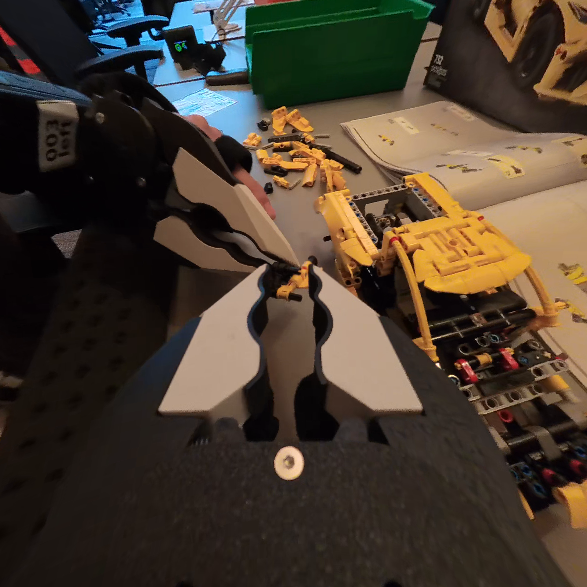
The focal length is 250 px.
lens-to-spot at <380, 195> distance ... 0.231 m.
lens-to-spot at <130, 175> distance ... 0.159 m.
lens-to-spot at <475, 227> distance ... 0.166 m.
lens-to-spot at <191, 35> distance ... 0.627 m.
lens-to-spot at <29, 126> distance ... 0.123 m.
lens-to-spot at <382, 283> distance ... 0.195 m.
